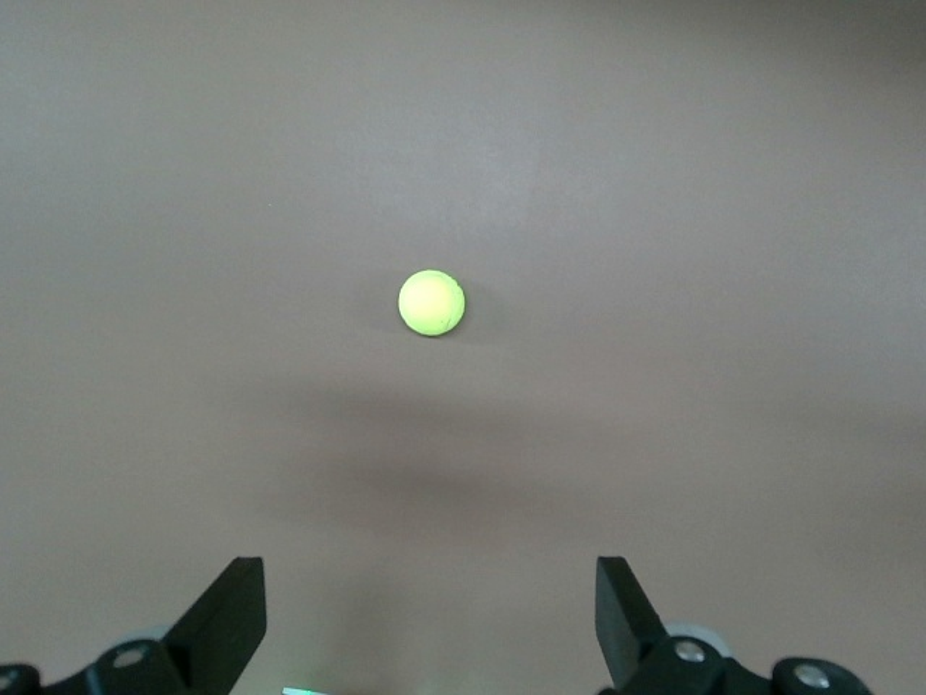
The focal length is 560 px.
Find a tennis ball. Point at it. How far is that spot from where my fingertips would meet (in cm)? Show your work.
Where the fingertips would meet: at (432, 565), depth ≈ 16.4 cm
Tennis ball: at (431, 303), depth ≈ 55.7 cm
Ahead = object depth - fingertip depth = 55.7 - 16.4 = 39.3 cm
Right of the fingertips ≈ -2.5 cm
Down from the fingertips ≈ -11.2 cm
Total distance = √(ahead² + right² + down²) = √(39.3² + (-2.5)² + (-11.2)²) = 40.9 cm
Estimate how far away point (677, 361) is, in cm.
60.0
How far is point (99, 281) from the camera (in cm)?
59.7
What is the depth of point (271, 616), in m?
0.65
